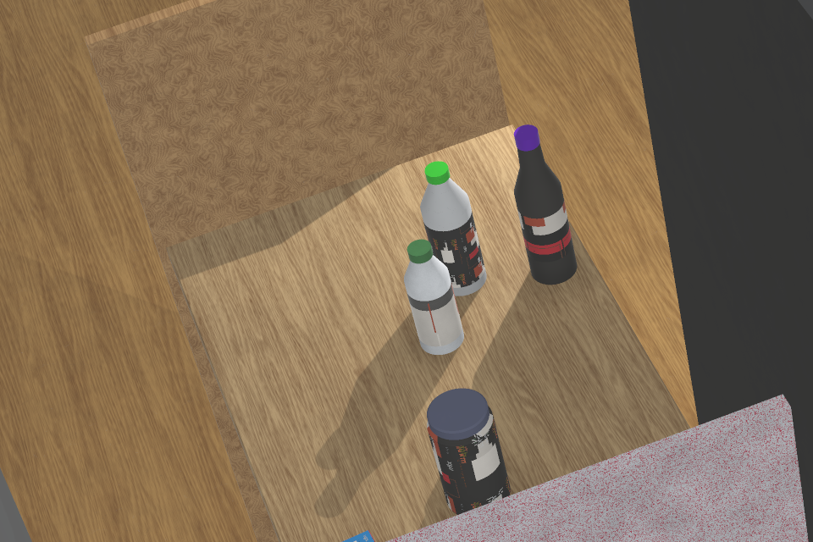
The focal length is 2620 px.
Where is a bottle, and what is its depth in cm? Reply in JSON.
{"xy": [542, 212], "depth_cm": 326.3}
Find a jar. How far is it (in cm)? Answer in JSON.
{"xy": [467, 450], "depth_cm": 299.2}
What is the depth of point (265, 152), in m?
3.585
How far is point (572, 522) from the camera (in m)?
2.633
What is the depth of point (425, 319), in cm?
325.2
